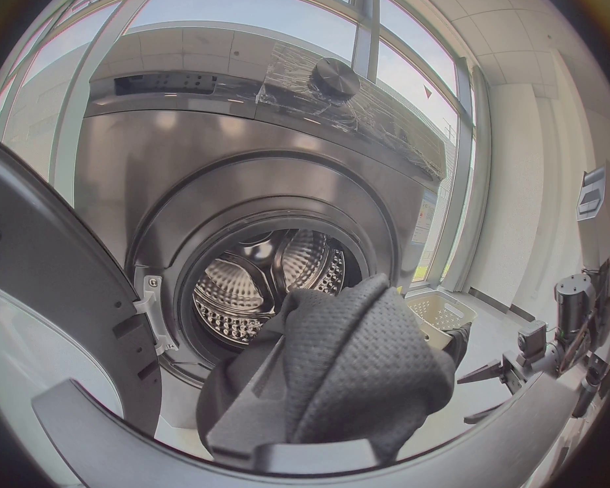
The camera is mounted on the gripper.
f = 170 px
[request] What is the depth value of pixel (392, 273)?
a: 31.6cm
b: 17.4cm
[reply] a
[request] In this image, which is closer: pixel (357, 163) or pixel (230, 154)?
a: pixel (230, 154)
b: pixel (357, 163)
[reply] a
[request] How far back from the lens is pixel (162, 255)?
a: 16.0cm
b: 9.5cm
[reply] a
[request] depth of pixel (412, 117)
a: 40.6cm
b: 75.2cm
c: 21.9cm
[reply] c
